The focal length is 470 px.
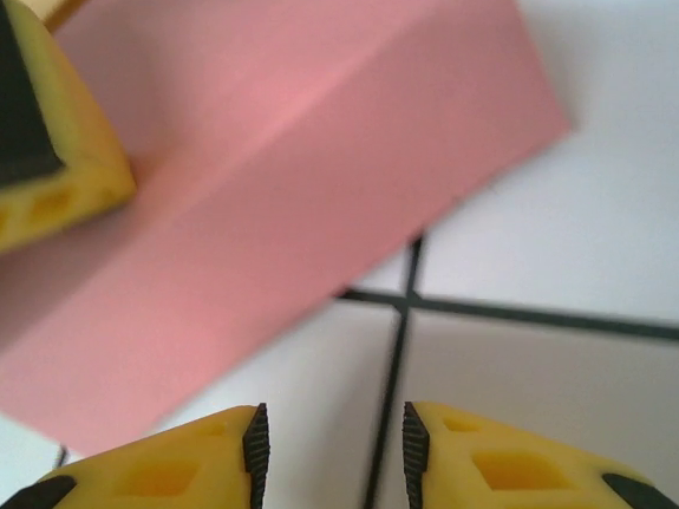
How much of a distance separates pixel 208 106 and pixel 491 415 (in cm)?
8.7

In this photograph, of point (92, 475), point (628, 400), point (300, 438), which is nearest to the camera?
point (92, 475)

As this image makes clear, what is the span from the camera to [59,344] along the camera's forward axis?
0.338ft

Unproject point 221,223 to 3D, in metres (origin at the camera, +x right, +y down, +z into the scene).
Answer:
(-0.024, -0.006, 0.096)

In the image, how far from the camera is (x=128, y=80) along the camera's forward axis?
119 mm

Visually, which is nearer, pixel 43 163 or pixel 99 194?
pixel 43 163

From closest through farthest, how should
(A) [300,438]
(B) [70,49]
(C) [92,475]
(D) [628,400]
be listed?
(C) [92,475]
(D) [628,400]
(A) [300,438]
(B) [70,49]

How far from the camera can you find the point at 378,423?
0.103 metres

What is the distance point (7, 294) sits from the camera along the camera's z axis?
112 mm

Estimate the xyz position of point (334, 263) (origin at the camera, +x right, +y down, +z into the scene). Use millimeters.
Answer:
(-1, 2, 110)

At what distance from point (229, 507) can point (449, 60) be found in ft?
0.277

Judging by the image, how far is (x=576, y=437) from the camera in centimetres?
8.7

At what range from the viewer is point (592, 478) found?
6.2cm

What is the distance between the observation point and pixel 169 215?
0.092m

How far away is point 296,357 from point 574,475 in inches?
2.73

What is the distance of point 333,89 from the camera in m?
0.085

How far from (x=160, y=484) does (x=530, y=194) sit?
94mm

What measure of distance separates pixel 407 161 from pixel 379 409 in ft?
0.179

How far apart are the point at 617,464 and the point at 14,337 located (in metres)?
0.118

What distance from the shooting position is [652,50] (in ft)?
0.350

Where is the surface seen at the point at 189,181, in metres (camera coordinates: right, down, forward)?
(-0.030, -0.015, 0.093)

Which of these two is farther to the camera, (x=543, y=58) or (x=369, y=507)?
(x=543, y=58)
